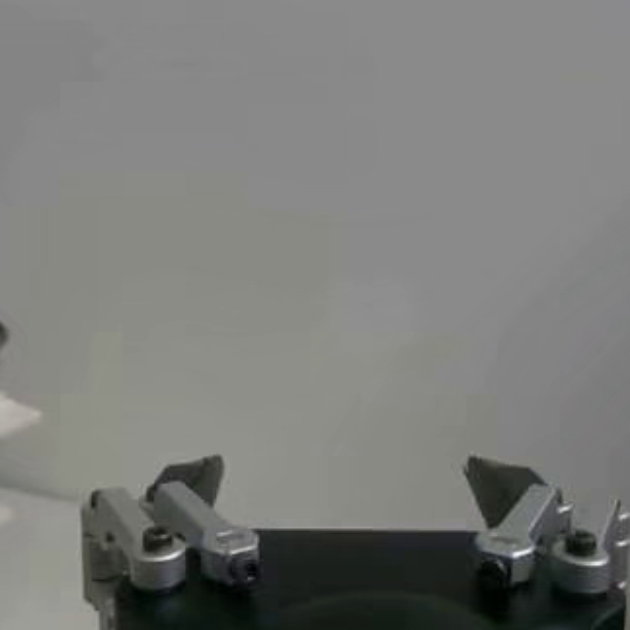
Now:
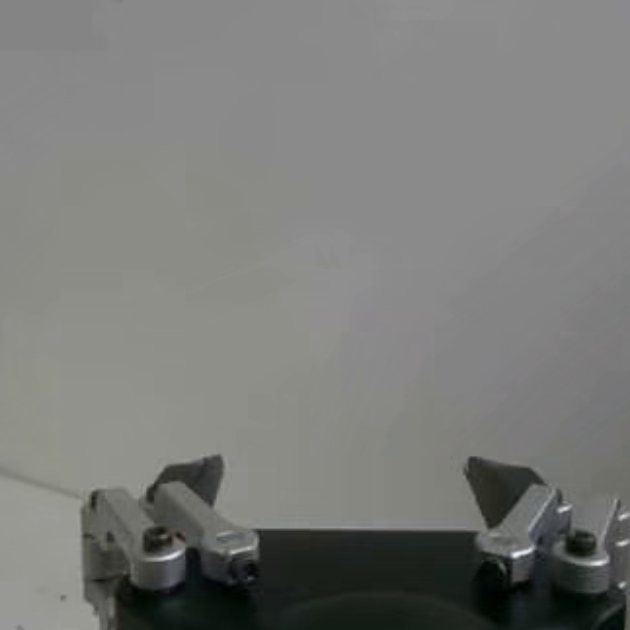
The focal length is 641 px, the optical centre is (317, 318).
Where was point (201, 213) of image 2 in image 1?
[274, 259]
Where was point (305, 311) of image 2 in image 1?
[379, 343]
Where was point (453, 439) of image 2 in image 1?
[532, 456]
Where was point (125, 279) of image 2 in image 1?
[209, 326]
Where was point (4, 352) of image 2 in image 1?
[104, 400]
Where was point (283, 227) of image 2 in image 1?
[352, 266]
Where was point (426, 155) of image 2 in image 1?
[484, 186]
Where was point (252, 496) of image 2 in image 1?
[342, 521]
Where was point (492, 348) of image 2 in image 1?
[563, 365]
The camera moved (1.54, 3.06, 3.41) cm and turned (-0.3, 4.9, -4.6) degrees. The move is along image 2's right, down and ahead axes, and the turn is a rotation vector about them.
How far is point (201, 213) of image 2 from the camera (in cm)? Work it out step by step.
Same point in image 1: (274, 259)
Lens distortion: small
Corrected for the turn = (274, 259) rotated by (0.3, -4.9, 4.6) degrees = (224, 250)
Disparity in y = 250 - 213 = 37 px
Pixels from centre = 250 - 318 = -68 px
Depth = (focal length * move down - pixels from centre * move ahead) / disparity = (641 * 3.06 - (-68) * 3.41) / 37 = (1961.46 - (-231.88)) / 37 = 2193.34 / 37 = 59.3 cm
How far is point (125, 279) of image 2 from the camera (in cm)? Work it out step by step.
Same point in image 1: (209, 326)
Lens distortion: small
Corrected for the turn = (209, 326) rotated by (0.3, -4.9, 4.6) degrees = (152, 312)
Disparity in y = 312 - 279 = 33 px
Pixels from centre = 312 - 318 = -6 px
Depth = (focal length * move down - pixels from centre * move ahead) / disparity = (641 * 3.06 - (-6) * 3.41) / 33 = (1961.46 - (-20.46)) / 33 = 1981.92 / 33 = 60.1 cm
